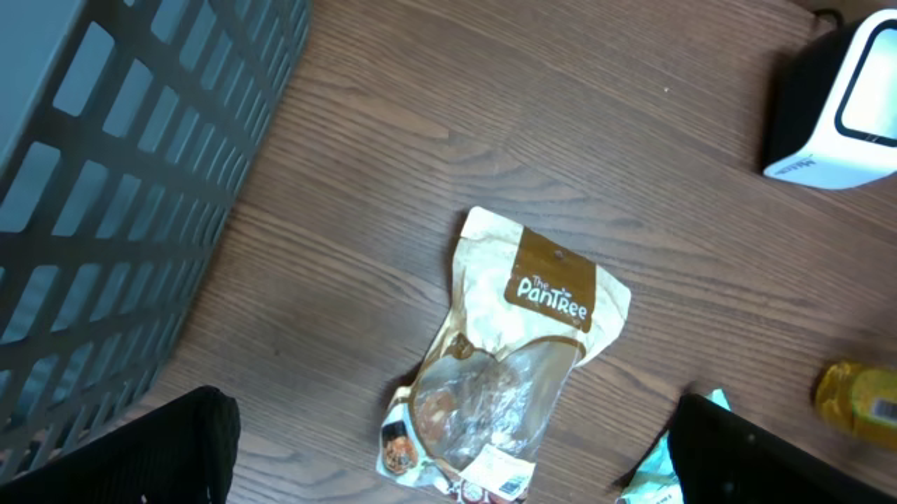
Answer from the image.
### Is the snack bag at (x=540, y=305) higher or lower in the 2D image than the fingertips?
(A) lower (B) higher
(B) higher

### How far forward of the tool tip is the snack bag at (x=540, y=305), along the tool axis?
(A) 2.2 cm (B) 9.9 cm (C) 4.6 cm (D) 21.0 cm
(D) 21.0 cm

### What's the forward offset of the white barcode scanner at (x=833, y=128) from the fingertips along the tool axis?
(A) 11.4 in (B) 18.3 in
(A) 11.4 in

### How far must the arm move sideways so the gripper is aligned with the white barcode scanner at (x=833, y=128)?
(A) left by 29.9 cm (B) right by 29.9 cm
(B) right by 29.9 cm

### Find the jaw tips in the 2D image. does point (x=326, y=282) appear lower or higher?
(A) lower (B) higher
(B) higher

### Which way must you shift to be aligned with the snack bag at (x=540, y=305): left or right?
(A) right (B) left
(A) right

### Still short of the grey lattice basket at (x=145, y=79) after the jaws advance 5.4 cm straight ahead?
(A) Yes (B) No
(A) Yes

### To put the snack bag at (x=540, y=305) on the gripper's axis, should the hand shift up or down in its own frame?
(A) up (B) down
(B) down

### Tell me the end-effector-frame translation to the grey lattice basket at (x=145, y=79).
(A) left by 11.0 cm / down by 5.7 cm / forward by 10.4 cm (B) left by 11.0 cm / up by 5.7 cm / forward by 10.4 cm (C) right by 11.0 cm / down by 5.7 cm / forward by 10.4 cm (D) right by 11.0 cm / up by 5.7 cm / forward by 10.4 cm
(B) left by 11.0 cm / up by 5.7 cm / forward by 10.4 cm

